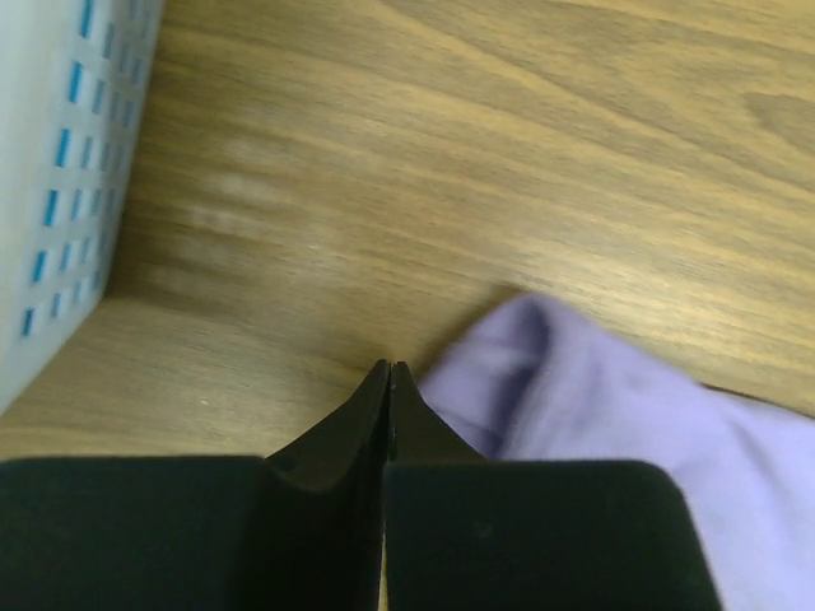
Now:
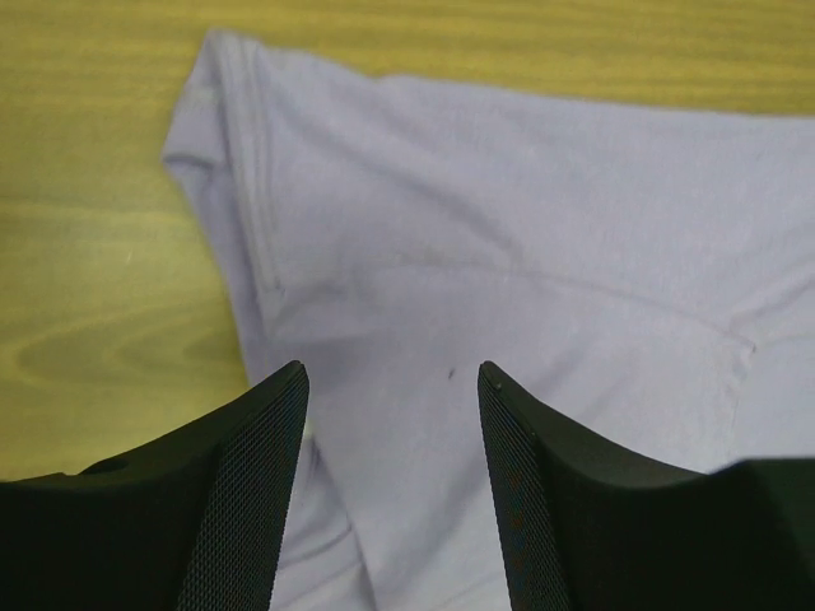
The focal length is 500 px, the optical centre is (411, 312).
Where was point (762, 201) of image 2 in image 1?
out of view
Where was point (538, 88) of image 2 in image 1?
out of view
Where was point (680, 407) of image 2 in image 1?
out of view
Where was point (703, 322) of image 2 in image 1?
out of view
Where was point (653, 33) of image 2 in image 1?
out of view
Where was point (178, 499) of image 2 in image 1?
on the gripper
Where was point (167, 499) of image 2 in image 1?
on the gripper
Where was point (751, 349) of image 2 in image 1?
out of view
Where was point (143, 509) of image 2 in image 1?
on the gripper
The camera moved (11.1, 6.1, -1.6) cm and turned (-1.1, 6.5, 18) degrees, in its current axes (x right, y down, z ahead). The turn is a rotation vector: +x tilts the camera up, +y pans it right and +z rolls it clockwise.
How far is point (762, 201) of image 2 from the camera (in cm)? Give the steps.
Match in image 1: out of view, so can't triangulate
Depth ~ 24.5 cm
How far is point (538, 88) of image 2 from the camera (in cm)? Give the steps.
Match in image 1: out of view, so can't triangulate
Depth ~ 21.0 cm
